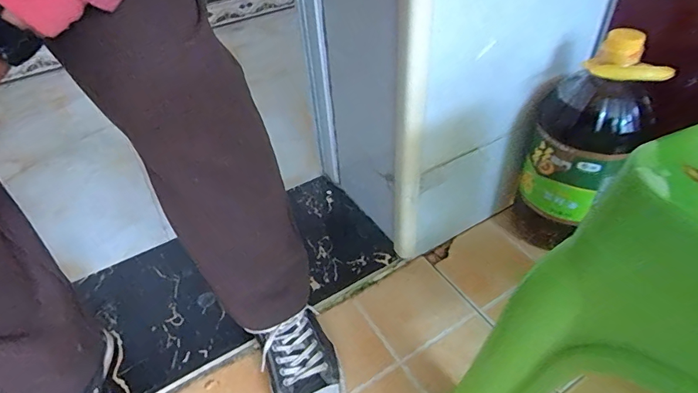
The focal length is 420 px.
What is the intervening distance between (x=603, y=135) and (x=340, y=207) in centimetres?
46.2

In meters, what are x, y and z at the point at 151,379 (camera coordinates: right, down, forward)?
(-0.278, 0.257, 0.594)

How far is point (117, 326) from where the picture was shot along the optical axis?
2.180 feet

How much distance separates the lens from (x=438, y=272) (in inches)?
28.92

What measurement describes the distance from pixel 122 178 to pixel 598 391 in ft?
3.187

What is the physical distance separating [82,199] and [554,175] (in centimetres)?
89.8

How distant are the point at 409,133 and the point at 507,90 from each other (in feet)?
0.688

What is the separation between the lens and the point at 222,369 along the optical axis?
620 mm

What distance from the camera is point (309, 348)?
1.855ft

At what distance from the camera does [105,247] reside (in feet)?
2.596

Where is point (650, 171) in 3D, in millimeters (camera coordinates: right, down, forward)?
(149, -12, 209)

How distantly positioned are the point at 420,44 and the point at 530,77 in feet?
0.880

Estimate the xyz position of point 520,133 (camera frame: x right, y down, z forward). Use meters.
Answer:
(0.273, -0.100, 0.674)

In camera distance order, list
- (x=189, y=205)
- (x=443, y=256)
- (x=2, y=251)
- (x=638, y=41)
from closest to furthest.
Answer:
(x=189, y=205) → (x=2, y=251) → (x=638, y=41) → (x=443, y=256)

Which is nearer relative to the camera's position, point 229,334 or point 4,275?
point 4,275

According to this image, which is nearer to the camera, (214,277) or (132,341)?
(214,277)

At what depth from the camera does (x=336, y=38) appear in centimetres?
62.9

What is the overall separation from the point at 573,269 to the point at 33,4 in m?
0.358

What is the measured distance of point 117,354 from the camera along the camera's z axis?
623mm

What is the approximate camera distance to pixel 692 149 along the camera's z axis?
0.221 metres

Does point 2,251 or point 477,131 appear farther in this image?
point 477,131

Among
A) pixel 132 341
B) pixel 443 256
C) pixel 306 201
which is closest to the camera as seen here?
pixel 132 341

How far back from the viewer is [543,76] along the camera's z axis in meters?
0.643
